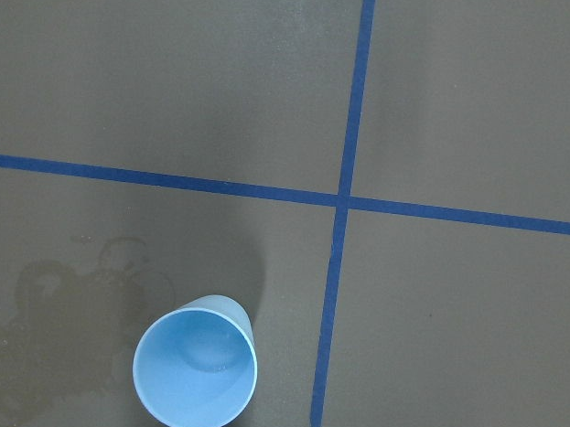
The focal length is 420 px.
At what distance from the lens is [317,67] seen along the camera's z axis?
33.6 cm

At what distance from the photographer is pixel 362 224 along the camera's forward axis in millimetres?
341

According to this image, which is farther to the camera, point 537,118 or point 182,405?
point 537,118

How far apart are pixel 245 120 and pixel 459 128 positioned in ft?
0.56

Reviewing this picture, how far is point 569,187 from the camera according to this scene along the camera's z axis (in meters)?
0.34

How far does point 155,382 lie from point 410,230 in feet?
0.72

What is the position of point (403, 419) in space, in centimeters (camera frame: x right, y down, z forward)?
(9.8, 17.0, 34.7)

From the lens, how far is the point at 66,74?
0.33 meters

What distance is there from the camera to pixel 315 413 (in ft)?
1.14

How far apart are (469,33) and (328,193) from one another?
0.17 metres

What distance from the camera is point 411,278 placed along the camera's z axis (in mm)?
343

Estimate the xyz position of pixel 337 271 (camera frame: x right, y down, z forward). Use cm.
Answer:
(4.2, 4.7, 34.2)

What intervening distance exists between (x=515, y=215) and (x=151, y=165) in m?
0.30

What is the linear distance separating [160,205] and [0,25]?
0.19m

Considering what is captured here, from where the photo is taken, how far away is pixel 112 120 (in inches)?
13.20

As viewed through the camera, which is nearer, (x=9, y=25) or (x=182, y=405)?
(x=182, y=405)

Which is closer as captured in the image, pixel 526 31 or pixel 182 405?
pixel 182 405

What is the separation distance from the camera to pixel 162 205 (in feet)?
1.11

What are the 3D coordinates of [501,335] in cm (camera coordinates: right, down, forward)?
(17.8, 10.0, 34.6)

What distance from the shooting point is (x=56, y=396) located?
0.34 meters

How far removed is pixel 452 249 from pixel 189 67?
0.26 meters
